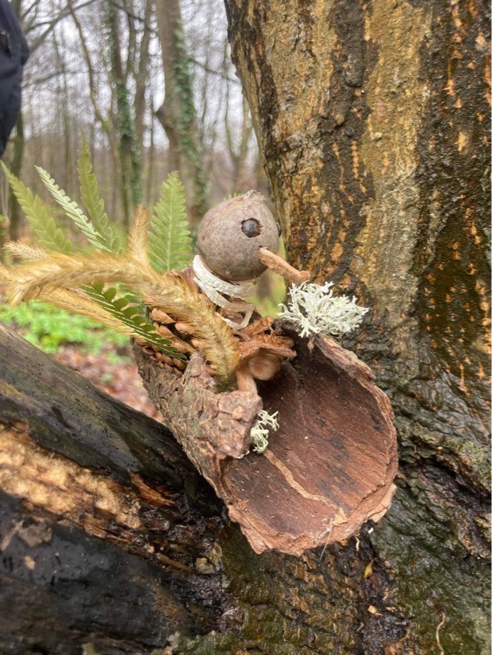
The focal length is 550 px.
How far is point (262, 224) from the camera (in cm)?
26.0
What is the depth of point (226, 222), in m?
0.259
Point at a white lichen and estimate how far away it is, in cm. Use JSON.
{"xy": [321, 311], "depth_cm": 25.8}
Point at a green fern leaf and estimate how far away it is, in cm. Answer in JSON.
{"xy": [94, 198], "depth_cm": 29.7}
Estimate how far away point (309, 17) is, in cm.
29.7
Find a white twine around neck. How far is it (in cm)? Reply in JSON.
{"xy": [226, 289], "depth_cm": 27.5}
